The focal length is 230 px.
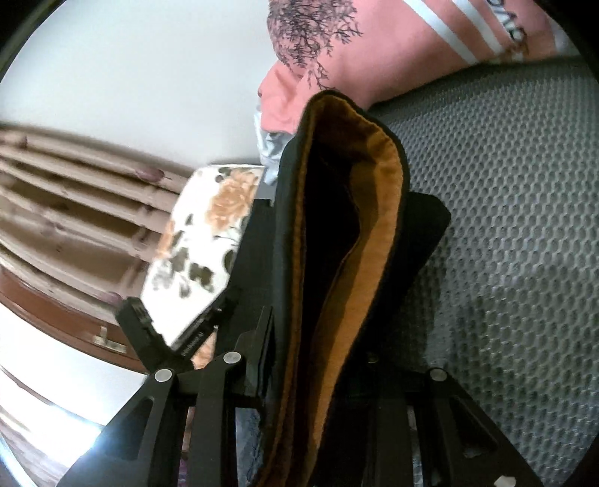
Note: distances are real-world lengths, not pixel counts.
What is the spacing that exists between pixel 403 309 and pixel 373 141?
0.293ft

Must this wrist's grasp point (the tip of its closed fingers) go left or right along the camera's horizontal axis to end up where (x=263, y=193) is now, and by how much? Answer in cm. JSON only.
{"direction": "left", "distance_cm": 7.1}

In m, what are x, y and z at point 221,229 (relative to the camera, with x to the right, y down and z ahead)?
(-0.186, -0.061, 0.544)

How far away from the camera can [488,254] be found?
0.079 metres

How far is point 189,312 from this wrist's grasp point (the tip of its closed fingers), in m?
0.490

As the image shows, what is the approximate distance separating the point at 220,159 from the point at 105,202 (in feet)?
1.748

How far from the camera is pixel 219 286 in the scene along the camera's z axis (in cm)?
50.2

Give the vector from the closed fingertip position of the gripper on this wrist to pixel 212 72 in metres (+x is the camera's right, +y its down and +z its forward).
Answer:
(-0.161, -0.379, 0.184)

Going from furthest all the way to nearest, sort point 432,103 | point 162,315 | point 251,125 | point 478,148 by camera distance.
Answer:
point 162,315 → point 251,125 → point 432,103 → point 478,148

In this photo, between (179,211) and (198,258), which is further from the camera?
(179,211)

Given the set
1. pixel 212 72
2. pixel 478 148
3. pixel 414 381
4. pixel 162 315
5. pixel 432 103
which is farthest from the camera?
pixel 162 315

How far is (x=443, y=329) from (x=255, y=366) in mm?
87

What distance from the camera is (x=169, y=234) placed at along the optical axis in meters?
0.629

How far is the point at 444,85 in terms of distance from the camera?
0.112 meters

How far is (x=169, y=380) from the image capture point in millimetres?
62

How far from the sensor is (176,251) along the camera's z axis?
0.592 metres

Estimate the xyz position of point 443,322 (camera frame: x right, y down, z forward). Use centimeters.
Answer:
(7.1, 3.3, 9.3)

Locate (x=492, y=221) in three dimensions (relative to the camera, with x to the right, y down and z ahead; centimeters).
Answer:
(9.3, -1.6, 8.0)

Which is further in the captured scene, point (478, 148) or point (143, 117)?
point (143, 117)

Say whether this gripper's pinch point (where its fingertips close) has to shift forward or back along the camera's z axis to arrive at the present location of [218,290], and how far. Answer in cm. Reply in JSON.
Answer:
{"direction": "forward", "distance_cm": 37.1}

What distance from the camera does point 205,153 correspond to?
66.9 centimetres

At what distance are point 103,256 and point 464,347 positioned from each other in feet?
3.762

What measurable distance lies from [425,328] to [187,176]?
0.982m

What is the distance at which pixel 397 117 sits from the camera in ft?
0.519

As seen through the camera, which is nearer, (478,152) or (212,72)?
(478,152)

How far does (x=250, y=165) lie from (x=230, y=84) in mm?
300

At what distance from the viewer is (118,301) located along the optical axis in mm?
727
